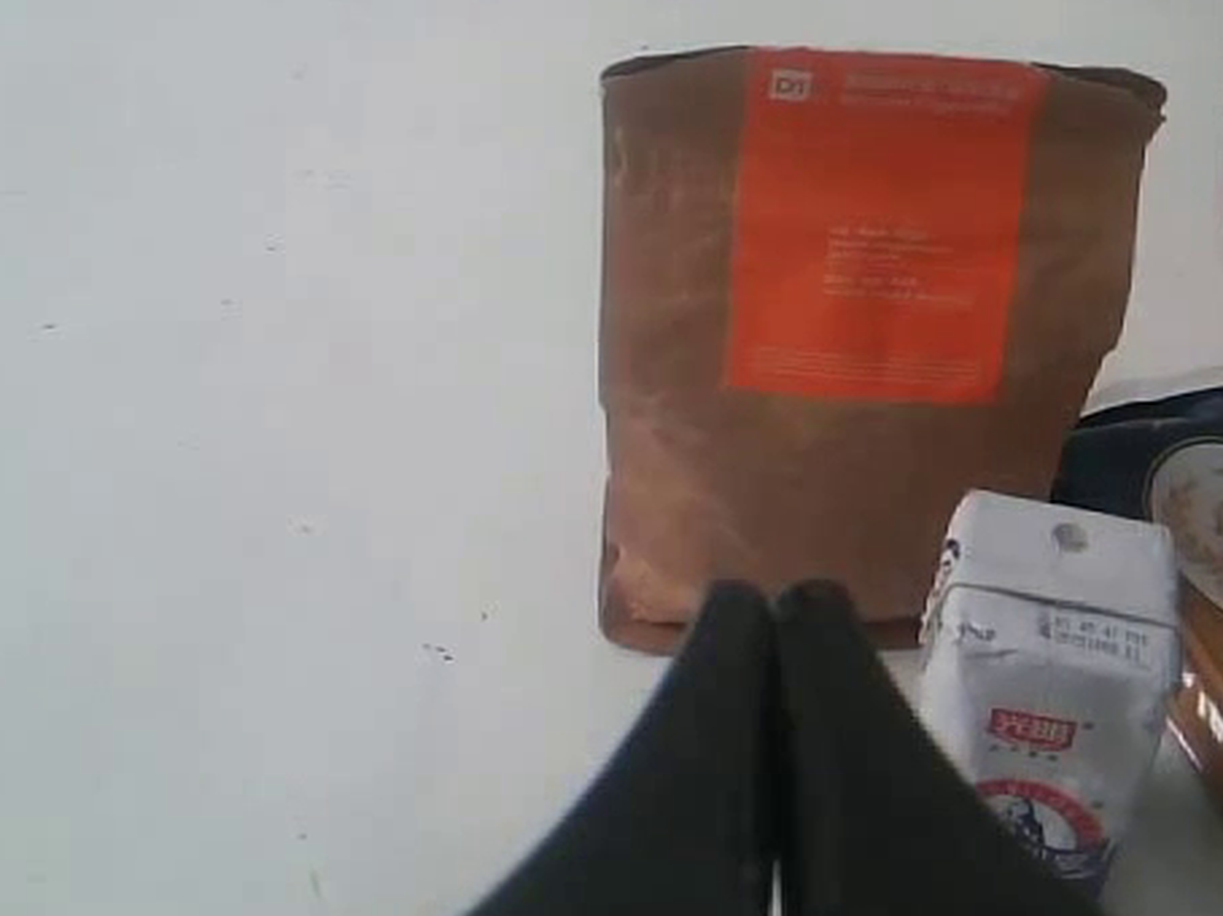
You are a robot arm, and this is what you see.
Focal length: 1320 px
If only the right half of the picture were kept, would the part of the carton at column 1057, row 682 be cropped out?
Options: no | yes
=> no
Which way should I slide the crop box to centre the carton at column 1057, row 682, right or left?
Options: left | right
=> right
